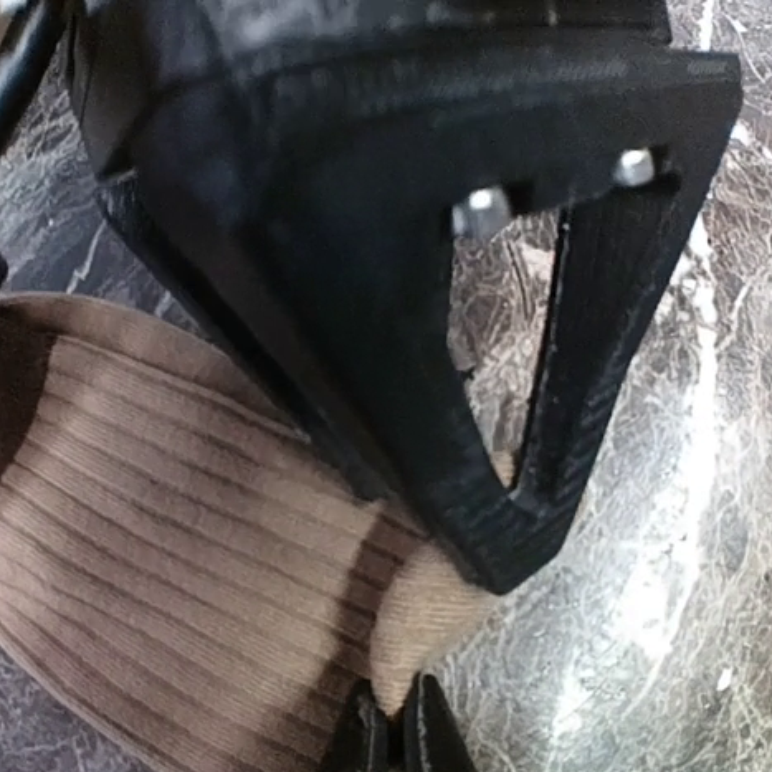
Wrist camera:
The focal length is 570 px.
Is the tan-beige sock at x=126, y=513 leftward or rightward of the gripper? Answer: For the tan-beige sock at x=126, y=513, it's left.
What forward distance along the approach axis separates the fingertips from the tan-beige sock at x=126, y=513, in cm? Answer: 3.6 centimeters from the fingertips.
